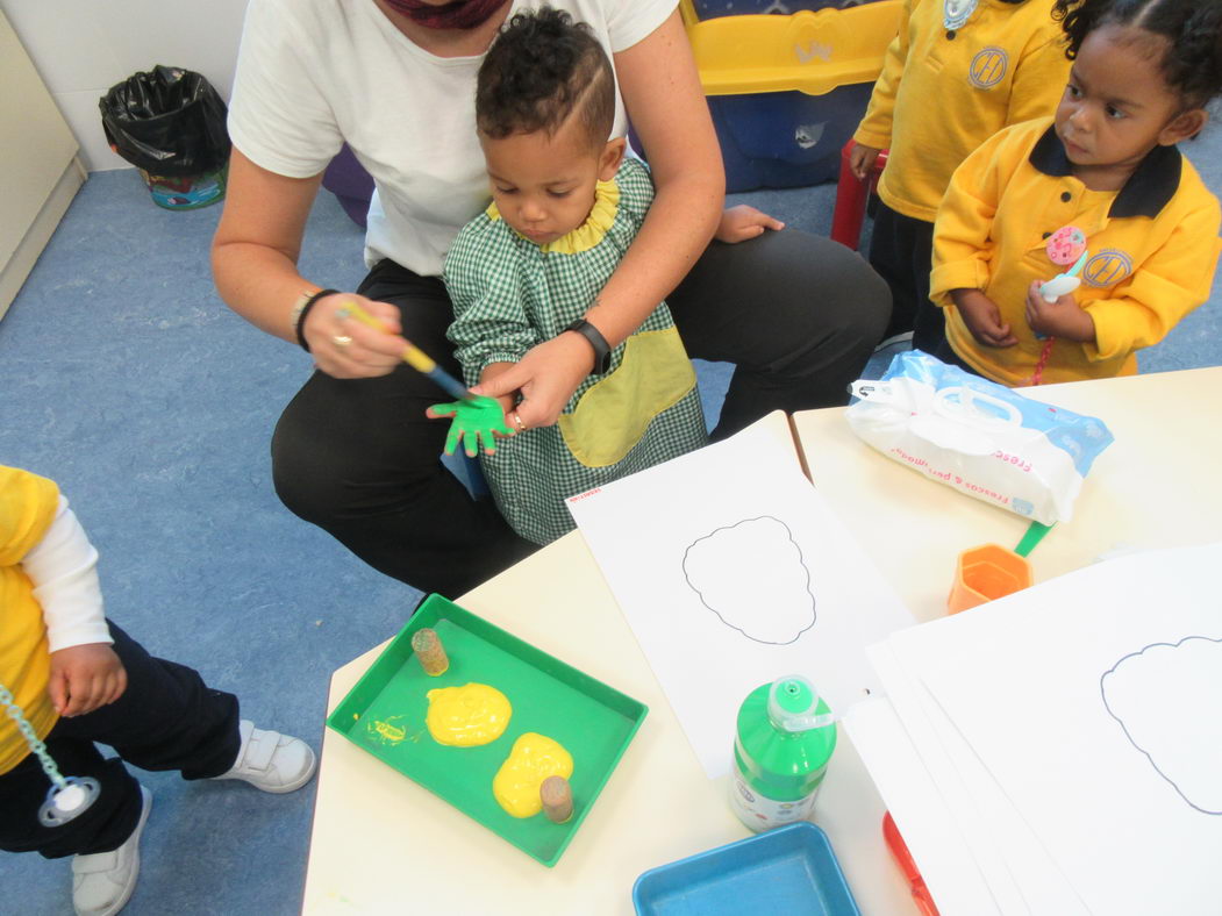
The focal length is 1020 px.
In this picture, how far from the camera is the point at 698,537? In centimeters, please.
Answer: Its depth is about 95.5 cm.
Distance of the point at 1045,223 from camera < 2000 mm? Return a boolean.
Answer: True
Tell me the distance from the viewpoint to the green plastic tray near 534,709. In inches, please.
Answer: The green plastic tray near 534,709 sits about 33.9 in away.
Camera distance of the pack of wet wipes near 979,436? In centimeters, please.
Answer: Depth: 94.3 cm.
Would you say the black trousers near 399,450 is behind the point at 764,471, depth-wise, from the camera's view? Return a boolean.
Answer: True
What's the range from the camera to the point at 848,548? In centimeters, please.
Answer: 94.1 cm, roughly.
